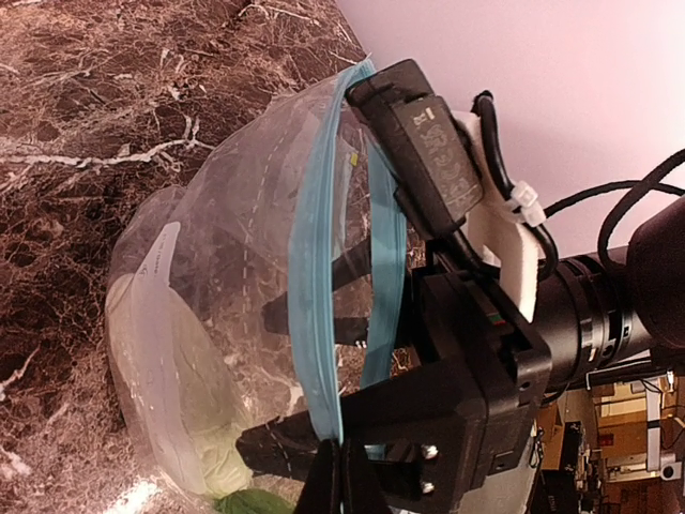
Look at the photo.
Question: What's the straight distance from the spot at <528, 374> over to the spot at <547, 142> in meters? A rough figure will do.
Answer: 0.56 metres.

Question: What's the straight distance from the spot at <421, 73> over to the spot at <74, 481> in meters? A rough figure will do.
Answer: 0.25 metres.

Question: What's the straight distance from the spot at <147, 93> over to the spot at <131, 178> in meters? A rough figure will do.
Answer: 0.08 metres.

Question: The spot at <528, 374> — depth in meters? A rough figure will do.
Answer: 0.09 metres.

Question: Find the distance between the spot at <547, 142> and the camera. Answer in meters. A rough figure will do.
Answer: 0.51 metres.

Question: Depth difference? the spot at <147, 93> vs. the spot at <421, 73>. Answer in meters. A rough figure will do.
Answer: 0.15 metres.

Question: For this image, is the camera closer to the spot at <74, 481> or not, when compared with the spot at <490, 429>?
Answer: No.

